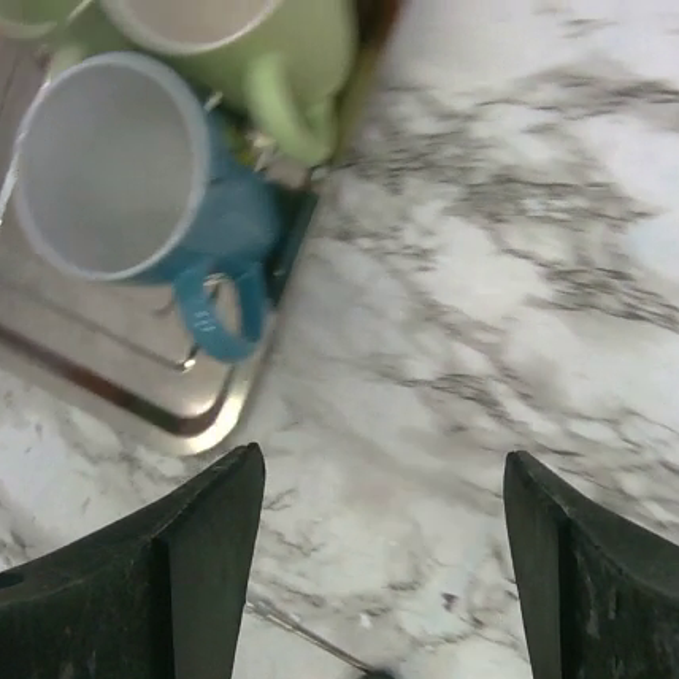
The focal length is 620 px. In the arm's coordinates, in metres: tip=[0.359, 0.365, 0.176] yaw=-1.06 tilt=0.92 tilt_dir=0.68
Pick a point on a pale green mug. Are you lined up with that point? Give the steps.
Pale green mug: at (76, 30)
Spot straight below the gripper: (466, 434)
Gap right in the image ≈ -0.145 m
Gap up in the image ≈ 0.171 m
Image right, in the arm's axes = (cos(yaw), sin(yaw)) = (cos(-1.06), sin(-1.06)) = (0.489, -0.872)
Image up, in the arm's axes = (-sin(yaw), cos(yaw)) = (0.872, 0.489)
Move = gap right × image right + gap up × image up = -0.145 × (0.489, -0.872) + 0.171 × (0.872, 0.489) = (0.078, 0.210) m
New position = tip + move = (0.359, 0.365) + (0.078, 0.210) = (0.437, 0.575) m
Length of the move = √(0.078² + 0.210²) = 0.224 m
Lined up (within 0.02 m)? 0.224 ≥ 0.02, so no
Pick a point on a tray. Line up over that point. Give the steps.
Tray: at (108, 348)
Spot straight below the gripper: (466, 434)
Gap right in the image ≈ -0.200 m
Gap up in the image ≈ 0.049 m
Image right, in the arm's axes = (cos(yaw), sin(yaw)) = (cos(-1.06), sin(-1.06)) = (0.489, -0.872)
Image up, in the arm's axes = (-sin(yaw), cos(yaw)) = (0.872, 0.489)
Move = gap right × image right + gap up × image up = -0.200 × (0.489, -0.872) + 0.049 × (0.872, 0.489) = (-0.055, 0.198) m
New position = tip + move = (0.359, 0.365) + (-0.055, 0.198) = (0.304, 0.563) m
Length of the move = √((-0.055)² + 0.198²) = 0.205 m
Lined up already (within 0.02 m)? 0.205 ≥ 0.02, so no
